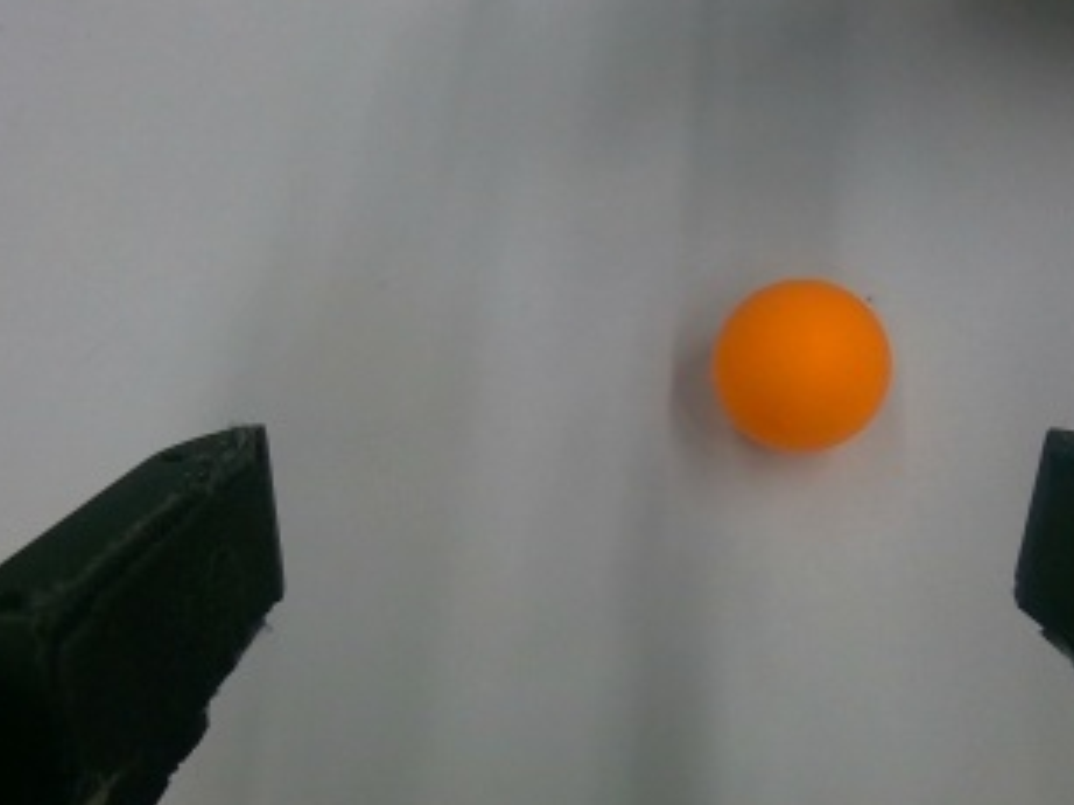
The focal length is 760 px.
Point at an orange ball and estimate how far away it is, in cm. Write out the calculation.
Pixel: (806, 341)
Endpoints: (715, 365), (890, 365)
Apparent size = 890 - 715 = 175 px
Actual size ~ 3.8 cm
Distance from the camera = focal length * actual size / apparent size = 760 * 3.8 / 175 = 16.5 cm
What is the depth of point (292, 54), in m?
0.252
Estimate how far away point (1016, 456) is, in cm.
18.7
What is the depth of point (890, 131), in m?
0.220
